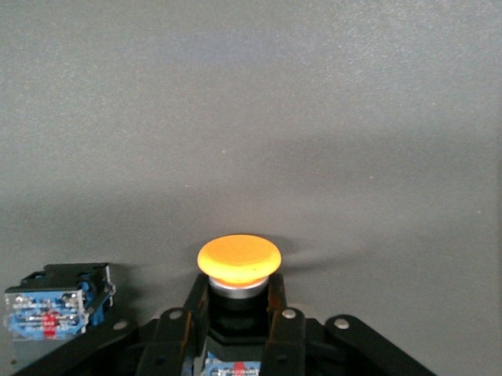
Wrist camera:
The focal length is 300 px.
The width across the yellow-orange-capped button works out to four centimetres.
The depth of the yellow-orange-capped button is fourteen centimetres.
